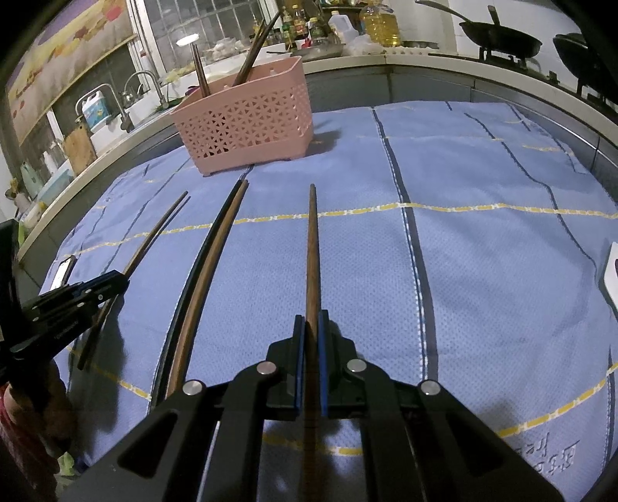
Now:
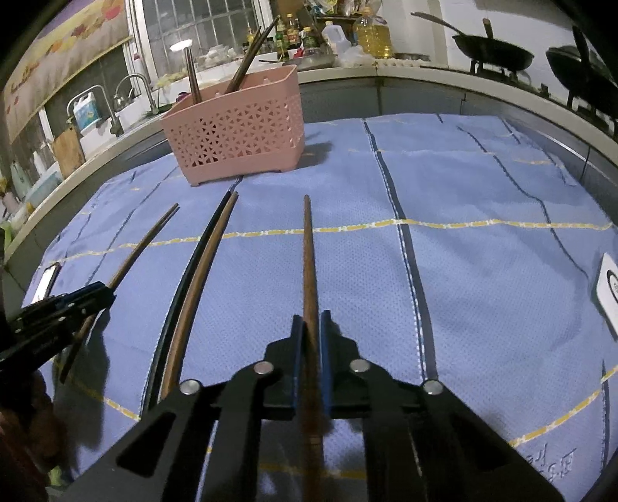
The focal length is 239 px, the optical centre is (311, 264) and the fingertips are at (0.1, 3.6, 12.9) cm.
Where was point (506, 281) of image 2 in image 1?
[509, 263]
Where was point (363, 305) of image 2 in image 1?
[366, 282]
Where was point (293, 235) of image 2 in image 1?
[300, 219]
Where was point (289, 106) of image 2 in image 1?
[295, 96]
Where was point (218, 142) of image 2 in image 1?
[228, 133]
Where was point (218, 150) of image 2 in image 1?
[228, 141]
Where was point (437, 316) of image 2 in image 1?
[438, 294]
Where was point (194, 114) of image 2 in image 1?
[204, 107]
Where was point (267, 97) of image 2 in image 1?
[273, 88]
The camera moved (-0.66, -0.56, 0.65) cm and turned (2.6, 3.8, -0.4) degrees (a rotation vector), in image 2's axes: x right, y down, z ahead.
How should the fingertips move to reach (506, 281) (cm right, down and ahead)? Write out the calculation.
Match in image 1: (509, 263)
Lens distortion: large, but it mostly cancels out here
Corrected for the turn = (509, 263) rotated by (-2.6, -3.8, 0.4) degrees = (484, 275)
Disparity in x = 484 − 506 = -22 px
Pixels from centre = 484 − 311 = 173 px
Depth = (focal length × move right − pixels from centre × move ahead) / disparity = (239 × (-0.66) − 173 × 0.65) / (-22) = (-157.74 − 112.45) / (-22) = -270.19 / (-22) = 12.3 cm
Right of the camera ≈ 13.4 cm
Down from the camera ≈ 1.2 cm
From the fingertips = (right, down, depth) − fingertips = (13.4, 1.2, 12.3) − (0.1, 3.6, 12.9) = (13.3, -2.4, -0.6) cm
Between the fingers? no
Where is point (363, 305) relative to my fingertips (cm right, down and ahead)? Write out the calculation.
Match in image 1: (366, 282)
Lens distortion: too large to triangulate
Depth ≈ 13.0 cm
Right of the camera = (x − centre x) × depth / focal length = (363 − 311) × 13.0 / 239 = 2.8 cm
Down from the camera = (y − centre y) × depth / focal length = (305 − 264) × 13.0 / 239 = 2.2 cm
From the fingertips = (right, down, depth) − fingertips = (2.8, 2.2, 13.0) − (0.1, 3.6, 12.9) = (2.7, -1.4, 0.1) cm
Between the fingers? maybe
